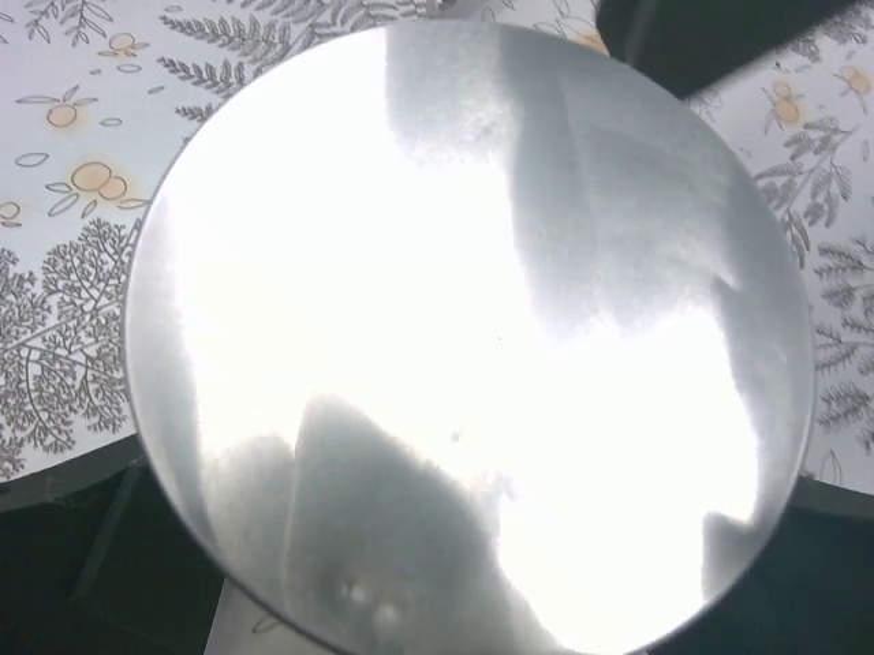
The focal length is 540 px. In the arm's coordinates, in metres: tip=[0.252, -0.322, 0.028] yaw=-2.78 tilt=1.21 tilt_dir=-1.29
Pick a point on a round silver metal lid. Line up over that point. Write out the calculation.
Round silver metal lid: pixel (469, 333)
Spot straight below the gripper: (421, 397)
Offset right in the picture ~ -0.013 m (measured in the arm's xy plane; from this camera angle, the point appears right of the landing spot)
Offset up in the picture ~ -0.011 m (measured in the arm's xy plane; from this camera angle, the point appears above the landing spot)
Picture right, in the arm's axes = (cos(yaw), sin(yaw)) = (cos(-2.78), sin(-2.78)) = (-0.935, -0.354)
Picture up, in the arm's axes = (-sin(yaw), cos(yaw)) = (0.354, -0.935)
Move = offset right * picture right + offset up * picture up = -0.013 * (-0.935, -0.354) + (-0.011) * (0.354, -0.935) = (0.008, 0.015) m
Goal = tip + move = (0.252, -0.322) + (0.008, 0.015) = (0.260, -0.307) m
Length of the move = sqrt(0.008**2 + 0.015**2) = 0.017 m
Already lined up (within 0.02 m)? 0.017 < 0.02, so yes
